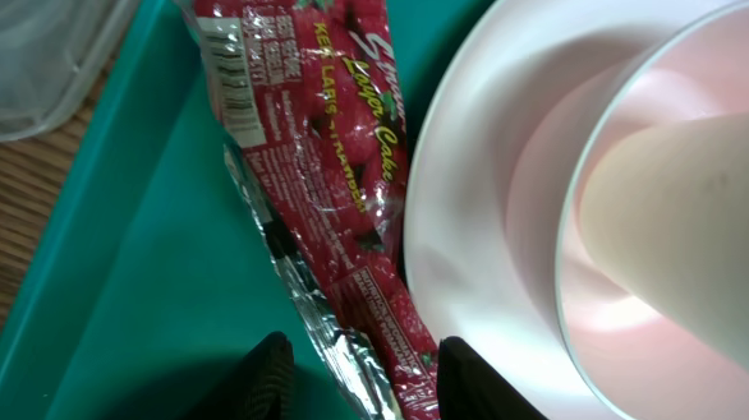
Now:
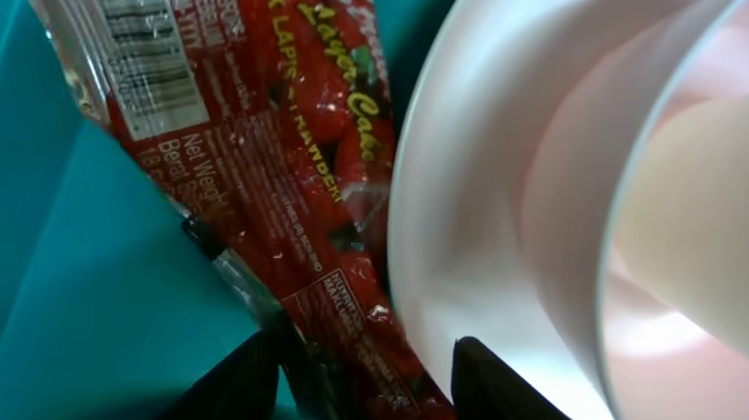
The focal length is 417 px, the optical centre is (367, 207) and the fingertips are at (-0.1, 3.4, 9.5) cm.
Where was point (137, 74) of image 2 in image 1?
[227, 99]
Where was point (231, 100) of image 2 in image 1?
[283, 128]
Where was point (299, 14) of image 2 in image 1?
[342, 65]
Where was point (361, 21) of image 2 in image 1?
[386, 72]
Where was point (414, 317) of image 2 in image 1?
[423, 291]
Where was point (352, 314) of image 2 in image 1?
[376, 301]
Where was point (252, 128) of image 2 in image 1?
[296, 151]
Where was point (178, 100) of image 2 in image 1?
[246, 124]
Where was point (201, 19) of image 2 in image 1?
[267, 64]
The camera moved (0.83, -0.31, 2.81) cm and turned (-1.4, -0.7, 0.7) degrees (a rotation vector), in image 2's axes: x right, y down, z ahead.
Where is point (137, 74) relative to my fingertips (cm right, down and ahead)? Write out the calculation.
Same point in image 1: (227, 99)
Lens distortion: small
With the camera's turn undone = (227, 99) rotated by (1.4, 0.7, -0.7) degrees = (230, 90)
Parallax in x = 230 - 137 = 93 px
Pixels from centre = 230 - 367 = -137 px
Depth = (focal length * move right - pixels from centre * move ahead) / parallax = (417 * 0.83 - (-137) * 2.81) / 93 = (346.11 - (-384.97)) / 93 = 731.08 / 93 = 7.9 cm
Right of the camera = (x - centre x) * depth / focal length = (137 - 367) * 7.9 / 417 = -4.4 cm
Down from the camera = (y - centre y) * depth / focal length = (74 - 207) * 7.9 / 417 = -2.5 cm
Offset = (right, down, depth) - fingertips = (-4.4, -2.5, 7.9) - (-0.1, 3.4, 9.5) = (-4.3, -5.9, -1.6) cm
Between the fingers? no
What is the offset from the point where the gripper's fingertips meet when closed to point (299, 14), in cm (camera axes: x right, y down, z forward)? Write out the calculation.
Same point in image 1: (342, 65)
Lens distortion: small
With the camera's turn undone = (342, 65) rotated by (1.4, 0.7, -0.7) degrees = (345, 54)
Parallax in x = 345 - 299 = 46 px
Pixels from centre = 345 - 367 = -22 px
Depth = (focal length * move right - pixels from centre * move ahead) / parallax = (417 * 0.83 - (-22) * 2.81) / 46 = (346.11 - (-61.82)) / 46 = 407.93 / 46 = 8.9 cm
Right of the camera = (x - centre x) * depth / focal length = (299 - 367) * 8.9 / 417 = -1.5 cm
Down from the camera = (y - centre y) * depth / focal length = (14 - 207) * 8.9 / 417 = -4.1 cm
Offset = (right, down, depth) - fingertips = (-1.5, -4.1, 8.9) - (-0.1, 3.4, 9.5) = (-1.4, -7.5, -0.6) cm
Between the fingers? no
